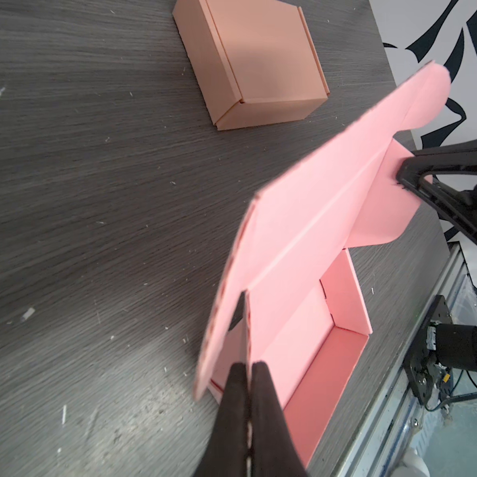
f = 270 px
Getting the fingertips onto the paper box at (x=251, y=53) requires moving 1 cm right, 11 cm up and 22 cm forward.
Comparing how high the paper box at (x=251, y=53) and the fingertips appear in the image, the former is higher.
